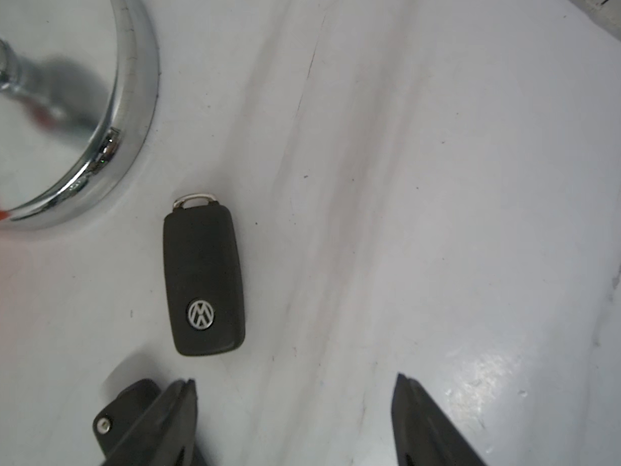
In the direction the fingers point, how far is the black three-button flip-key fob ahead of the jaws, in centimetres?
Roughly 6.7 cm.
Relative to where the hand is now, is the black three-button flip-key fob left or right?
Left.
